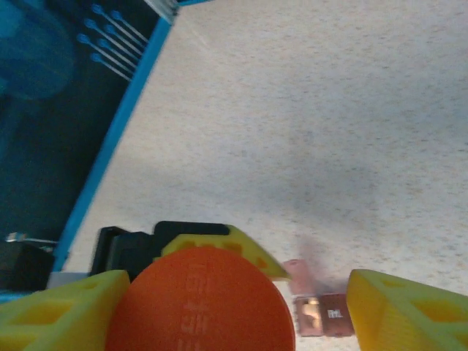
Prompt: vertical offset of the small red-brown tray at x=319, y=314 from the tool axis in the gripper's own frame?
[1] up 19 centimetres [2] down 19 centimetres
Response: [2] down 19 centimetres

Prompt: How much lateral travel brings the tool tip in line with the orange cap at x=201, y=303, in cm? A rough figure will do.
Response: Left 1 centimetre

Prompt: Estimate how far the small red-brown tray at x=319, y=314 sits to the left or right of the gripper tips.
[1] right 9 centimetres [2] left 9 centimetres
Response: [1] right 9 centimetres

